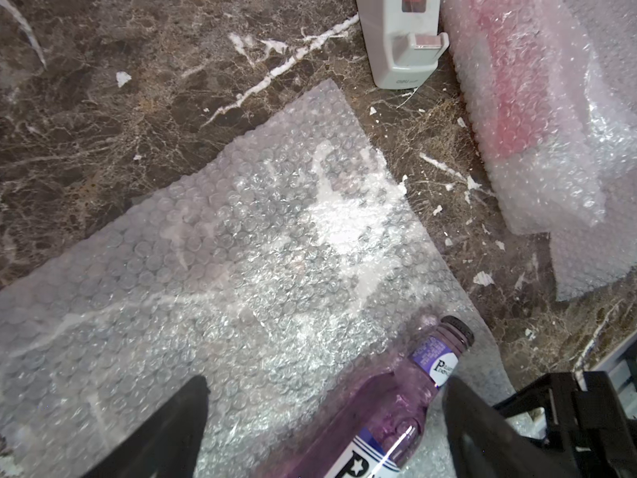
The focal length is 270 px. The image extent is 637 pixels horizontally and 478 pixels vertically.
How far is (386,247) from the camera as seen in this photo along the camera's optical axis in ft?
0.773

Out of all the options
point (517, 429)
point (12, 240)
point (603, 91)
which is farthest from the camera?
point (517, 429)

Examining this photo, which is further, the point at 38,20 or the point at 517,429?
the point at 517,429

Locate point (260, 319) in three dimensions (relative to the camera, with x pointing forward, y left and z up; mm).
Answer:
(207, 44, -58)

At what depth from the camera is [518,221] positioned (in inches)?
9.49

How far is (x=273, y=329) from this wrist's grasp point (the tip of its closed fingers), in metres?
0.121

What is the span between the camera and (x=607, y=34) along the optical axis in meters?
0.310

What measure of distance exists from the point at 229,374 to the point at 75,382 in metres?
0.095

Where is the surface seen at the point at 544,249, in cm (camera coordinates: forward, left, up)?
(28.6, -24.7, -1.1)

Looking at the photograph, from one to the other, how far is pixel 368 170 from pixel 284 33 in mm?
124

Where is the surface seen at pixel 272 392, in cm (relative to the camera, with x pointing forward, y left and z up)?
(20.8, 3.5, -11.1)

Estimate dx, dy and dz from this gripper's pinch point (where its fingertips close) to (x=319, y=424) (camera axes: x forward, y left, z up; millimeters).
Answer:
(122, 2, -90)

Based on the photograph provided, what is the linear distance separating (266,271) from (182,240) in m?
0.063

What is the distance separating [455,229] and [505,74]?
0.127 metres

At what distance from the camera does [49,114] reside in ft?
0.582

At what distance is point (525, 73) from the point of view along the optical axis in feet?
0.686

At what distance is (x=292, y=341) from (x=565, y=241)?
30.7cm

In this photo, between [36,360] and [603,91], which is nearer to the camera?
[36,360]

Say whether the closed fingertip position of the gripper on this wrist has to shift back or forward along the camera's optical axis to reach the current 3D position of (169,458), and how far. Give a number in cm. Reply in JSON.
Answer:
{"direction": "back", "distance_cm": 2.3}

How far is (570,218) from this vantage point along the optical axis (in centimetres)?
20.8

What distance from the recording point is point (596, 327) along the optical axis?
0.990ft

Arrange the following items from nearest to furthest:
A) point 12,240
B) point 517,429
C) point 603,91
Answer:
1. point 12,240
2. point 603,91
3. point 517,429

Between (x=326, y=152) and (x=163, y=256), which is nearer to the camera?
(x=163, y=256)

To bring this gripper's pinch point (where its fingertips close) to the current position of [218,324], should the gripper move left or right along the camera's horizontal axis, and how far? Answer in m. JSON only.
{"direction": "left", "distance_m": 0.076}

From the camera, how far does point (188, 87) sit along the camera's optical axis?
0.650ft

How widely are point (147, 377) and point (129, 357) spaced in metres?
0.017

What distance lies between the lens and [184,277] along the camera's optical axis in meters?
0.195
